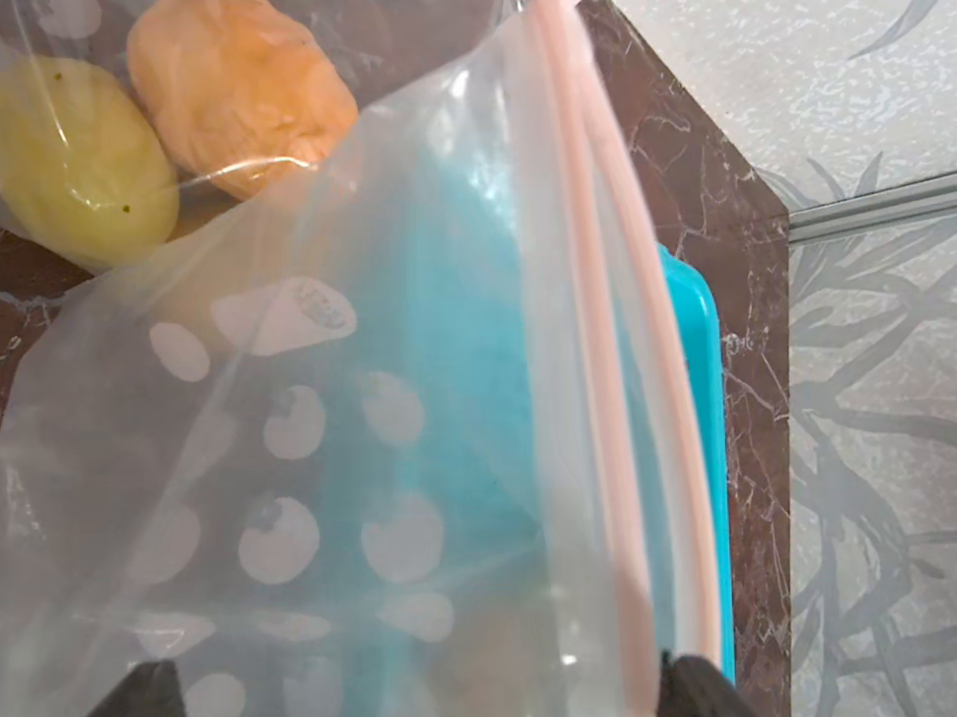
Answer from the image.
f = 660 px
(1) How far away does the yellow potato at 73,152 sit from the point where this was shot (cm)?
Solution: 20.3 cm
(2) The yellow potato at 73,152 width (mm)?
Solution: 51 mm
